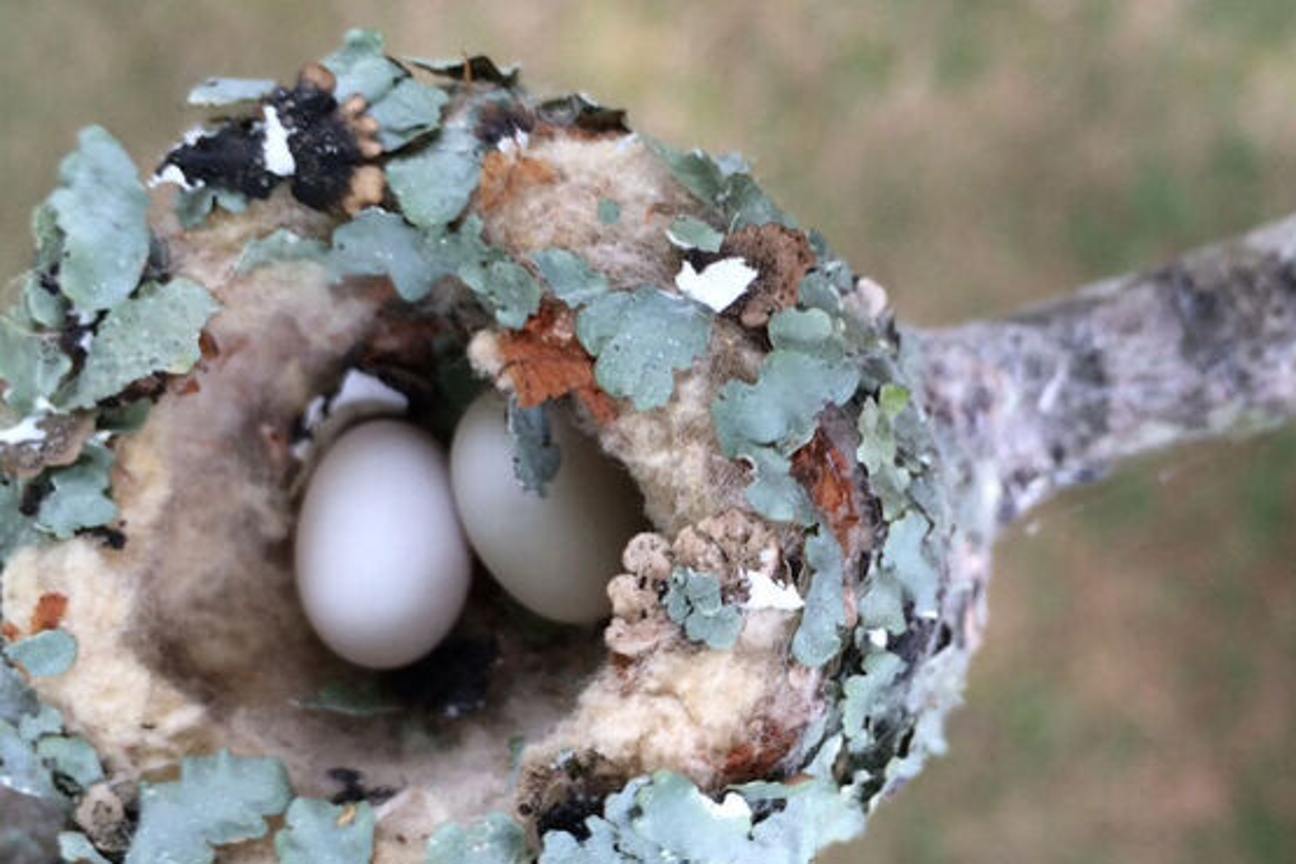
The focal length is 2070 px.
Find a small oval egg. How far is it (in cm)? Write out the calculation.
Pixel: (381, 547)
Edge pixels: (379, 421), (381, 669)
Apparent span = √((381 - 379)² + (669 - 421)²) = 248 px
Real span ≈ 1.2 cm
Depth = focal length · real span / apparent span = 2070 · 1.2 / 248 = 10.0 cm
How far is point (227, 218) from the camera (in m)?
0.092
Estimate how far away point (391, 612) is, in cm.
10.0
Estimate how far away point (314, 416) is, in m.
0.106
